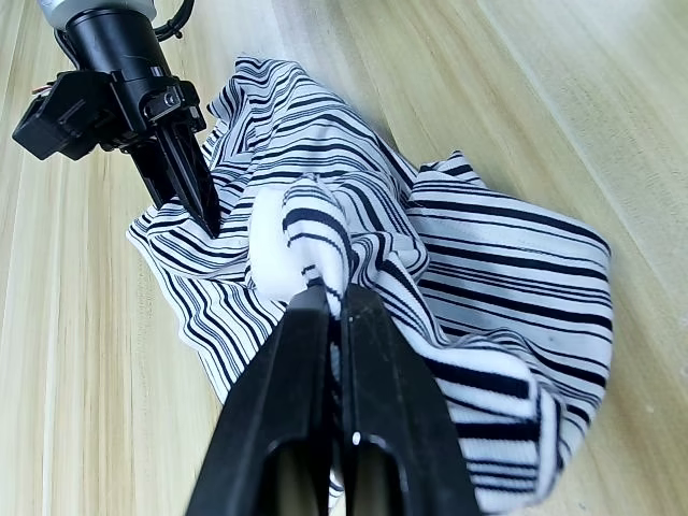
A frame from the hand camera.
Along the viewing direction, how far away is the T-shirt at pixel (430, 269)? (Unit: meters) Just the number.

0.163

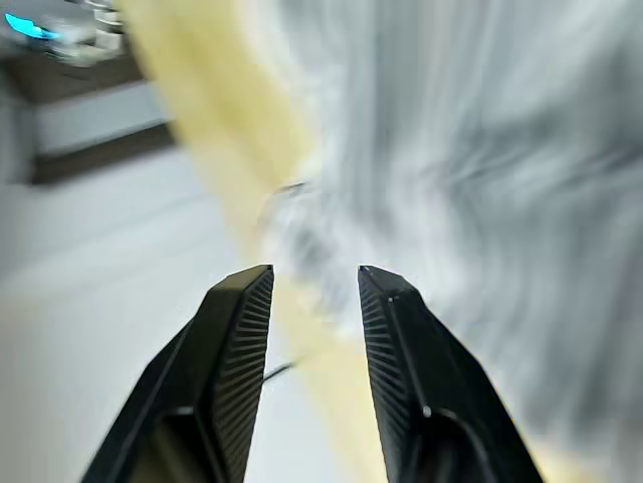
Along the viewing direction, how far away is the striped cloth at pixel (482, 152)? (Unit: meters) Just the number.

0.095

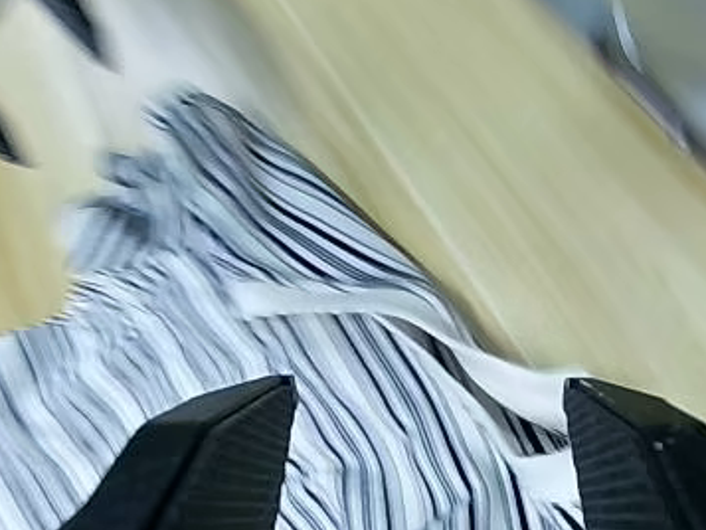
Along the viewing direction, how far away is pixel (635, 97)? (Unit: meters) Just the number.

0.247

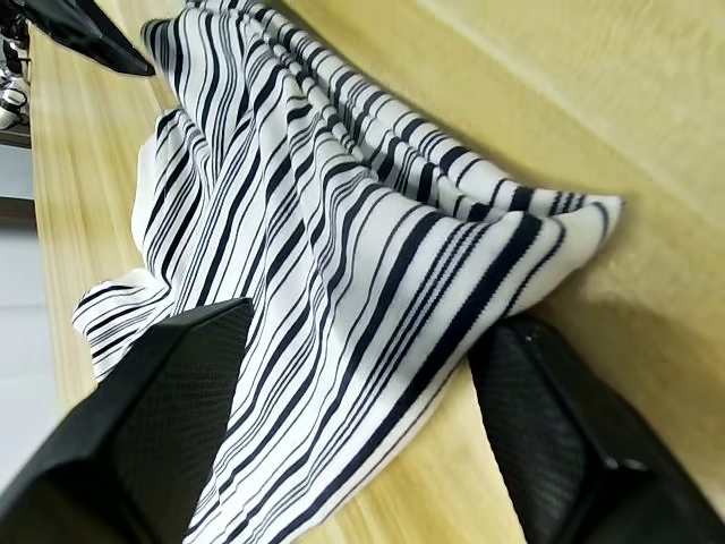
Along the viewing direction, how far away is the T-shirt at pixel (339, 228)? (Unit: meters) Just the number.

0.105

